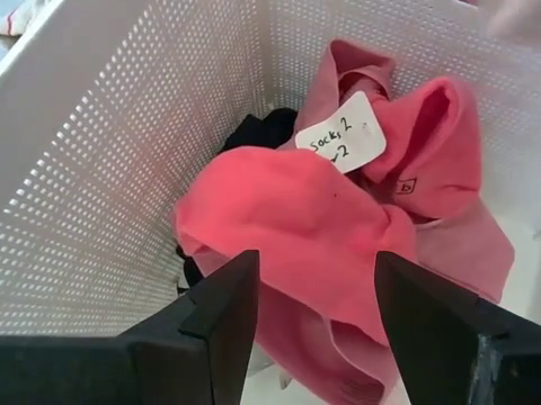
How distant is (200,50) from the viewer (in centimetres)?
18.7

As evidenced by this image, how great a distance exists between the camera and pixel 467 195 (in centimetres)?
19.8

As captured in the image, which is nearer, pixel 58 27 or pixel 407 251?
pixel 58 27

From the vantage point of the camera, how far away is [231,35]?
0.682 ft

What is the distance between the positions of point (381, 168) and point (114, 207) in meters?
0.14

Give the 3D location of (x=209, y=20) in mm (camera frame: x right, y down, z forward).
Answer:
(-31, -92, 184)

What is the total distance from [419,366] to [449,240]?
0.487ft

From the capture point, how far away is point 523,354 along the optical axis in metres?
0.05

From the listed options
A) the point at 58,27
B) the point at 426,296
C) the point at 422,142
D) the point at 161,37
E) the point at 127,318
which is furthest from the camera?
the point at 127,318

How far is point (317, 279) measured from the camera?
156 millimetres

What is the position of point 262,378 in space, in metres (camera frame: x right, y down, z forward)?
(-0.006, 0.136, 0.279)

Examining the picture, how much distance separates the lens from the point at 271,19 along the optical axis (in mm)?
227

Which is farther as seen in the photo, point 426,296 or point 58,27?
point 58,27

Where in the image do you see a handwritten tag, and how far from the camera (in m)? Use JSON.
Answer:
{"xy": [340, 133], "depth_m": 0.201}

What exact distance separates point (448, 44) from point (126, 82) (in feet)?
0.53

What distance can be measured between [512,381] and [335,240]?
115mm

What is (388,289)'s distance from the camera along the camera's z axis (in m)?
0.09

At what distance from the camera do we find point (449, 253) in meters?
0.20
